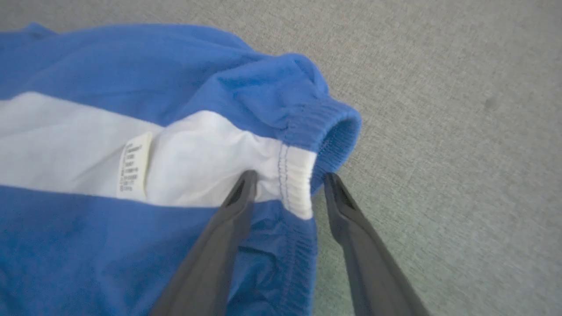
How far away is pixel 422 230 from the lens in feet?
0.35

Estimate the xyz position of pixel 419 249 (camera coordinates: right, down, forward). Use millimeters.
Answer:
(68, 45, 106)

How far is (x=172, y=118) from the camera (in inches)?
4.52

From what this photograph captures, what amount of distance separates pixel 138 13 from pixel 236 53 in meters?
0.08

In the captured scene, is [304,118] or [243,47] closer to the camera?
[304,118]

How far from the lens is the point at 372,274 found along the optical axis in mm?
61

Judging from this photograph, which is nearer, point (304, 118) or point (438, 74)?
point (304, 118)

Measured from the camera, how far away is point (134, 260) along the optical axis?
102mm

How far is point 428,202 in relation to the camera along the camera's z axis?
4.28 inches

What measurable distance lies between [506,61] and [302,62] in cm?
12.5

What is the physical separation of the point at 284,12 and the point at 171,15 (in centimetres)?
7.0

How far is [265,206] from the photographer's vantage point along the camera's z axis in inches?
4.16

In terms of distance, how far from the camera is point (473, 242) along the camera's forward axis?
10.5cm

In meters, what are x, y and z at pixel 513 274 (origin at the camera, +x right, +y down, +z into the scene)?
(0.116, 0.058, 0.102)

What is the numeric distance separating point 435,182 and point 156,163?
0.460 feet

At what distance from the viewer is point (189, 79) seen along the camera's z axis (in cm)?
11.8

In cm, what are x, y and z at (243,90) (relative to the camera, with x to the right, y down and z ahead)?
(-2.0, -3.5, 11.3)

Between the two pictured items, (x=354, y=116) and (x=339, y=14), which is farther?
(x=339, y=14)

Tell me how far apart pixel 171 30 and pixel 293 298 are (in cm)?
15.1

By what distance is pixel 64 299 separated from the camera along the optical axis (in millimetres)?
98

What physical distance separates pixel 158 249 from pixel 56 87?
104 mm
